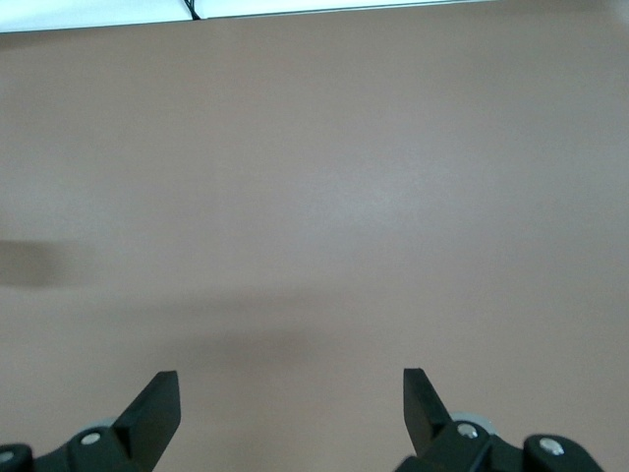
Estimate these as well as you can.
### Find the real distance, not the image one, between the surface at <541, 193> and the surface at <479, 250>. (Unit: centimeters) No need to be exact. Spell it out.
fourteen centimetres

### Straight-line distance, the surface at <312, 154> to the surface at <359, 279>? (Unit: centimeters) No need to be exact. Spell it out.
twenty-two centimetres

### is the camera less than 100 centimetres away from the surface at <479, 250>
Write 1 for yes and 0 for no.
1

